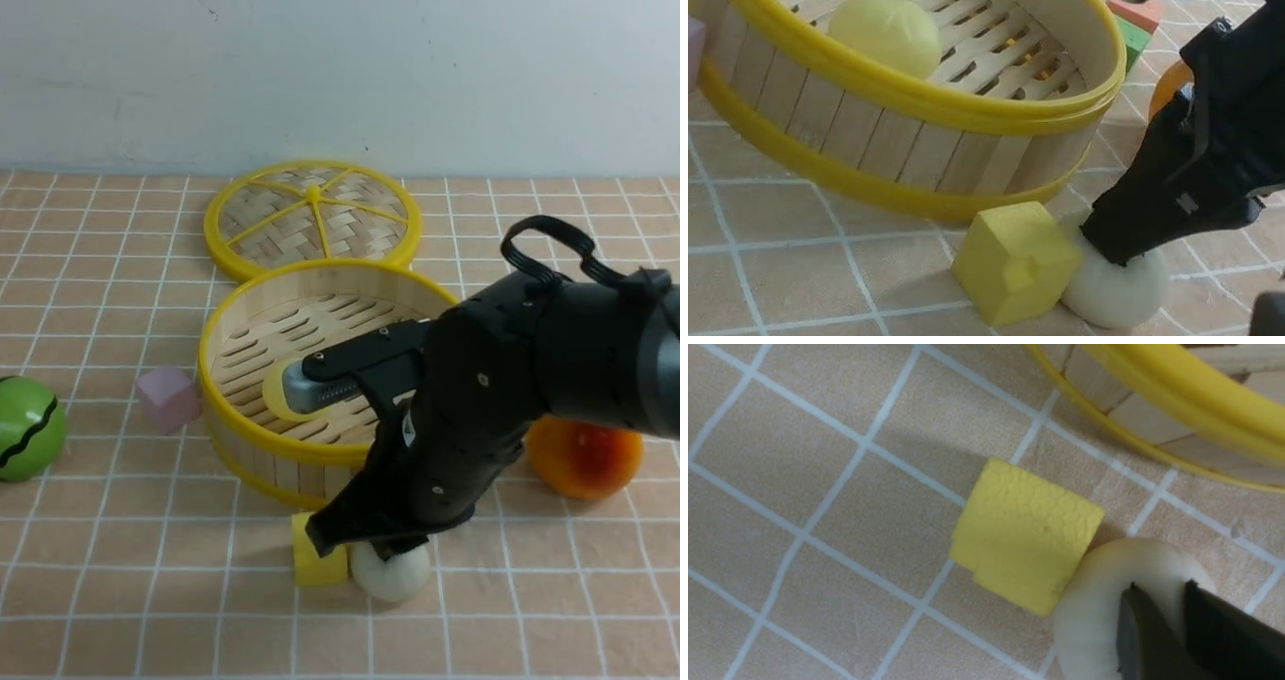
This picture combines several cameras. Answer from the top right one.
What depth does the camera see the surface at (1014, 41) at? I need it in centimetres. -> ~54.9 centimeters
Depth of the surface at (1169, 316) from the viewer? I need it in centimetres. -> ~45.8 centimeters
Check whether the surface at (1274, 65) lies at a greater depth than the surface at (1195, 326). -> no
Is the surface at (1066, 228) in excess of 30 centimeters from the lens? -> yes
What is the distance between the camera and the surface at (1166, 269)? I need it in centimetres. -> ~43.2 centimeters
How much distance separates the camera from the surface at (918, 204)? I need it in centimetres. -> ~43.5 centimeters
